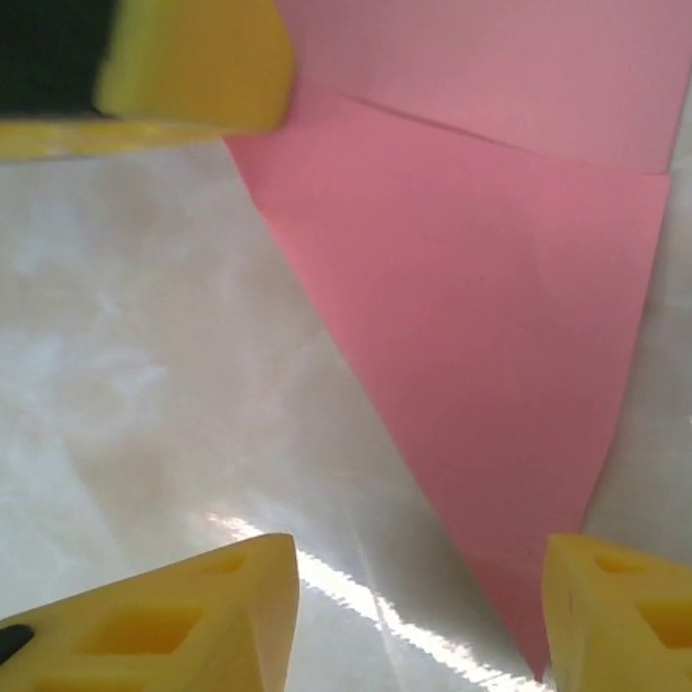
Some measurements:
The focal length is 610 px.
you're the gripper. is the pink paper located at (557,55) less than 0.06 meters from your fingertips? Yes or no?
no
